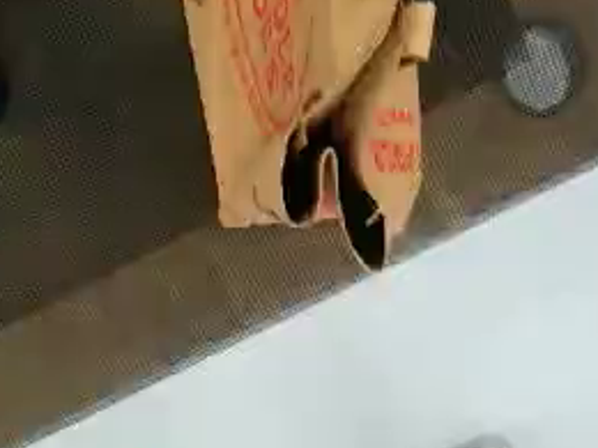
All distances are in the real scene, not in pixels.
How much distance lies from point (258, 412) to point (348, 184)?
1.067 meters

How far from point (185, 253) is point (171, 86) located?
15.6cm

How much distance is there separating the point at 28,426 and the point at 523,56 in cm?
63.1

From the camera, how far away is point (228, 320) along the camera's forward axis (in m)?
0.579

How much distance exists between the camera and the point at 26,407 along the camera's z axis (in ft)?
1.921

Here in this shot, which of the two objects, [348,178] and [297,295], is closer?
[348,178]

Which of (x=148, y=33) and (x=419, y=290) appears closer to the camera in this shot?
(x=148, y=33)

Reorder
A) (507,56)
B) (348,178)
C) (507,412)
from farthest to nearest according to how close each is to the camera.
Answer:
(507,412) > (507,56) > (348,178)

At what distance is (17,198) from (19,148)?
0.047 m

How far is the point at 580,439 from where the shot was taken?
1.174 m

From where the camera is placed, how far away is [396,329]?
120.9 cm

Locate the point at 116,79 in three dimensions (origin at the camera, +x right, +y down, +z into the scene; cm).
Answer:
(-16.6, -12.7, 58.5)

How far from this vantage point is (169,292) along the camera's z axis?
58.1 cm

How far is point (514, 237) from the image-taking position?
1203 mm

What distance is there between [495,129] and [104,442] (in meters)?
1.094

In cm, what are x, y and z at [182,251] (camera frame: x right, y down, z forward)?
(-11.4, 3.1, 58.2)

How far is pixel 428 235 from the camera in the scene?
57.2 centimetres

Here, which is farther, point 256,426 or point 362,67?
point 256,426

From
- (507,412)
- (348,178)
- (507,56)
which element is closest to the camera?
(348,178)

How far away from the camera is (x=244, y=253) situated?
1.902 feet

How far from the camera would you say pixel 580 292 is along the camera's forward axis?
119.0 cm

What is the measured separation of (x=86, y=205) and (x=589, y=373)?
3.697 feet

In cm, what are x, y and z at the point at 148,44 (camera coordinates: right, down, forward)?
(-13.5, -15.8, 58.5)
